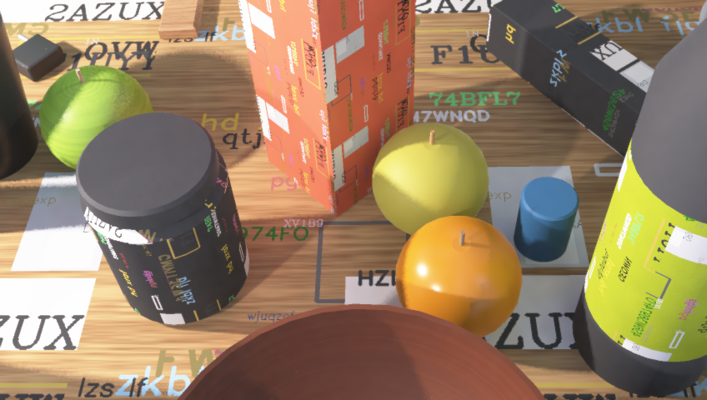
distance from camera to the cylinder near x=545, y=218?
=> About 45.8 centimeters
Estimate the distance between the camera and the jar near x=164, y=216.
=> About 39.7 centimeters
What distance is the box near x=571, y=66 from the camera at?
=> About 54.1 centimeters
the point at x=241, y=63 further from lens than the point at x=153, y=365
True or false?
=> True
